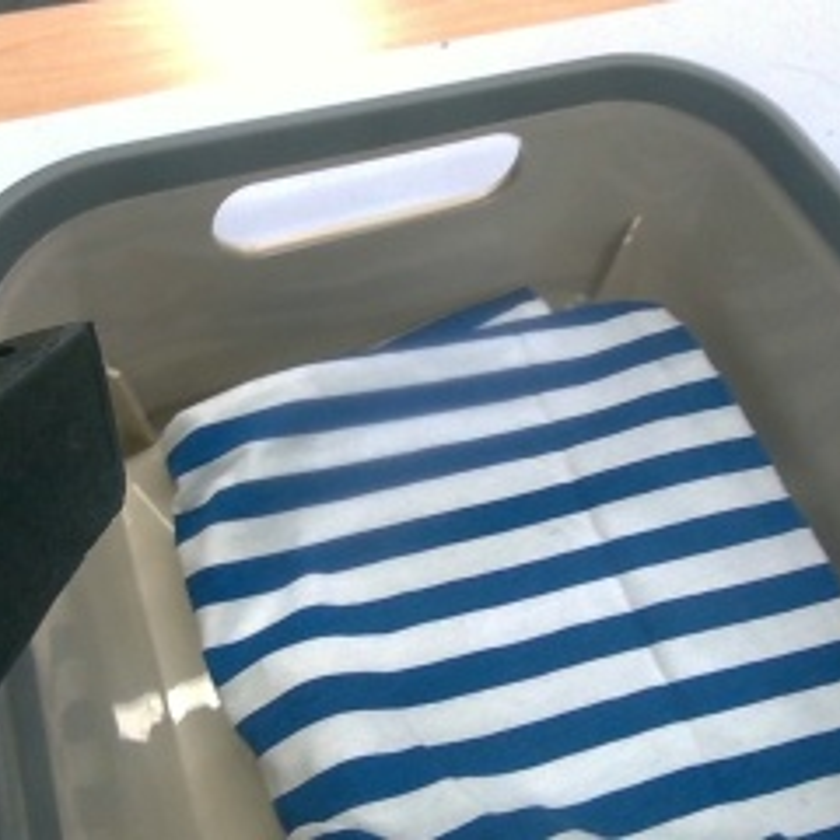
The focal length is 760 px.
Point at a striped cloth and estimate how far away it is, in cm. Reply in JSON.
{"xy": [533, 635], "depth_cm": 18.4}
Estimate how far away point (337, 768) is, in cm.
15.1
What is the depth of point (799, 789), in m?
0.170
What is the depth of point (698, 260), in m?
0.219
